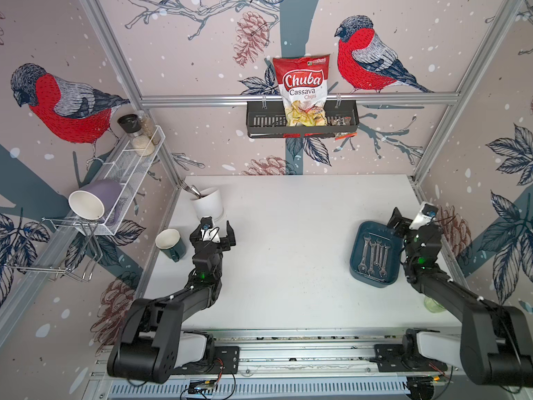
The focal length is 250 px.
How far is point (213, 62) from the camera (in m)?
0.879
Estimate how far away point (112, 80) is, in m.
0.837
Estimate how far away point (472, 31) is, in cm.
80.1
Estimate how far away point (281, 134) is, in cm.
92.5
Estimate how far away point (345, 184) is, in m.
1.213
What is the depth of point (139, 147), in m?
0.845
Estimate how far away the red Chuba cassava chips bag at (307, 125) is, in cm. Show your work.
Edges: (287, 125), (327, 125)
Real size ≈ 14.1 cm
Size in the image = 327 - 287 = 40 px
Depth = focal length * real size / size in the image = 250 * 14.1 / 40 = 88.1 cm
